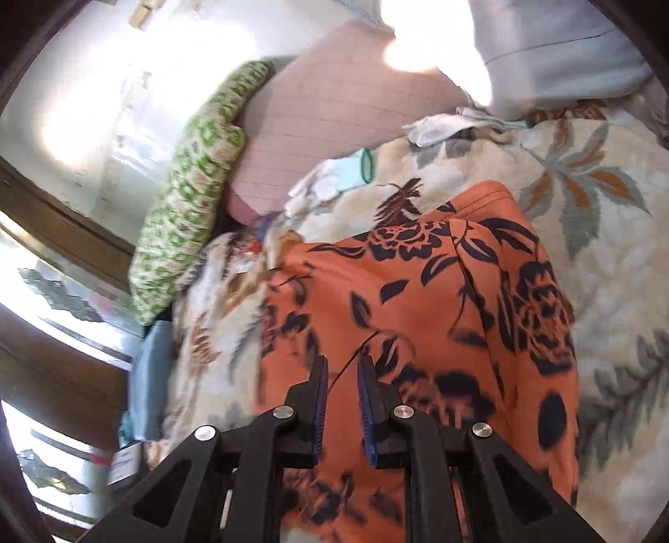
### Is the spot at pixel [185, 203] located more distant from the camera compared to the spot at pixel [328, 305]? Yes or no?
Yes.

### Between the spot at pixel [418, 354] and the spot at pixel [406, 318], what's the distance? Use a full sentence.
Measured point to point, the spot at pixel [418, 354] and the spot at pixel [406, 318] are 2.4 cm apart.

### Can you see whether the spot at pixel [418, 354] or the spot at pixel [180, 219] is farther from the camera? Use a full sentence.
Of the spot at pixel [418, 354] and the spot at pixel [180, 219], the one sitting further away is the spot at pixel [180, 219].

